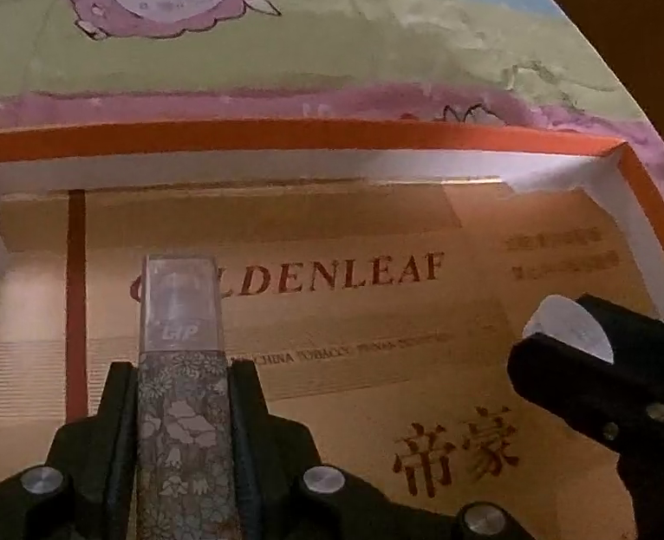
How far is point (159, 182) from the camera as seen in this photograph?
18.0 centimetres

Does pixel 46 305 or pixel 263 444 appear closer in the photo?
pixel 263 444

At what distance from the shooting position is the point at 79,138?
153 millimetres

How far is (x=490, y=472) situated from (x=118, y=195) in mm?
160

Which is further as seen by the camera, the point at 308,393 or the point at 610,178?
the point at 610,178

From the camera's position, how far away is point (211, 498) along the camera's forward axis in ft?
0.316

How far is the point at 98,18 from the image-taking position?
236mm

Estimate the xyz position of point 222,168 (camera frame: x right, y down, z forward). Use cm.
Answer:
(-3.9, -3.6, 18.4)

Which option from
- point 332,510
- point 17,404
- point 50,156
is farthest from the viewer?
point 50,156

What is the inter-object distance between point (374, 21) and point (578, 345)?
9.00 inches

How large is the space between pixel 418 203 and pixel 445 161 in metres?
0.022

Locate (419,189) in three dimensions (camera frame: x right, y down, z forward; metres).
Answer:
(0.037, -0.033, 0.220)

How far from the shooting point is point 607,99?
1.135 ft

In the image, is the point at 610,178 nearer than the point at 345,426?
No

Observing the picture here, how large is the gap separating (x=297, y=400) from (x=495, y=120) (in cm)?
19.0

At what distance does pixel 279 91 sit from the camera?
0.772 ft

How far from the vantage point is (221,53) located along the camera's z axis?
0.242 metres

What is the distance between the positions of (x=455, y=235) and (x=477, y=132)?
43 millimetres

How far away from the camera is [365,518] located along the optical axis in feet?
0.250

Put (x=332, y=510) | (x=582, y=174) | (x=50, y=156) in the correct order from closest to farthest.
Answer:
1. (x=332, y=510)
2. (x=50, y=156)
3. (x=582, y=174)

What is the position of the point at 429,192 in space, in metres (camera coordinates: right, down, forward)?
(0.042, -0.031, 0.221)

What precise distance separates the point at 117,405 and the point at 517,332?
0.151m

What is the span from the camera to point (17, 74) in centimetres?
20.0
